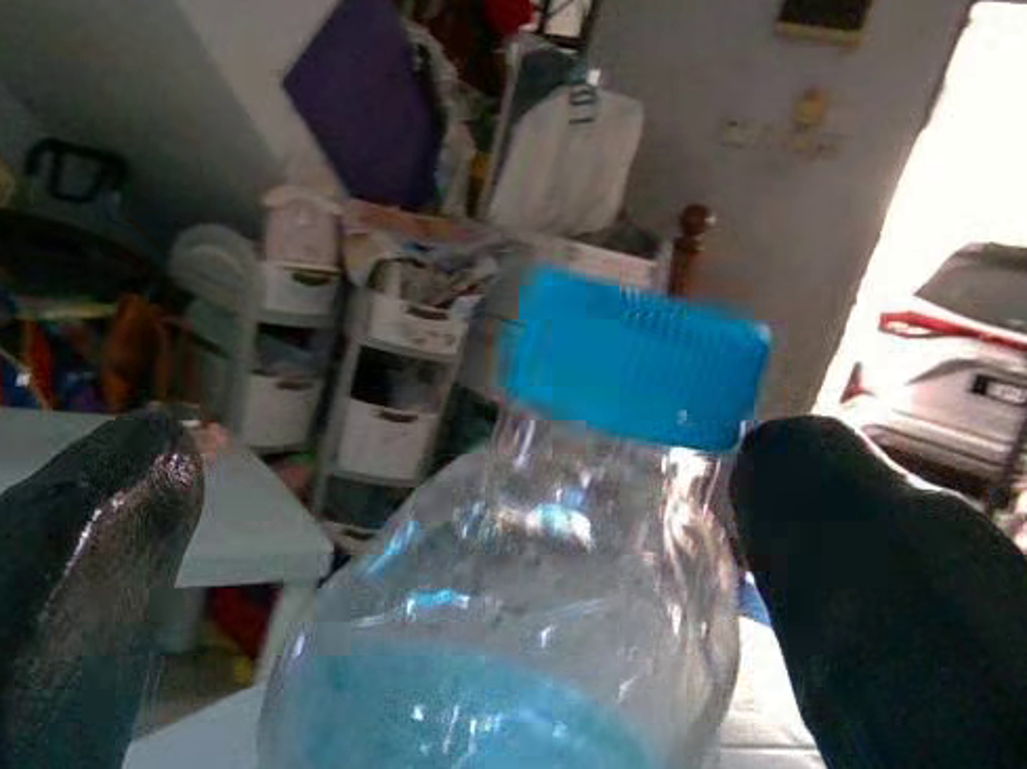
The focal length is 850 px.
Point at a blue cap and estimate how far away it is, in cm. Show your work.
Position in the image: (624, 362)
Endpoints: (517, 333), (756, 397)
Span in the image = sqrt((756 - 517)**2 + (397 - 333)**2) = 247 px
Actual span ~ 2.8 cm
Distance from the camera = focal length * actual span / span in the image = 850 * 2.8 / 247 = 9.6 cm
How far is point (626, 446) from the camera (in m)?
0.099
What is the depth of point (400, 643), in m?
0.100
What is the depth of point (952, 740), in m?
0.063
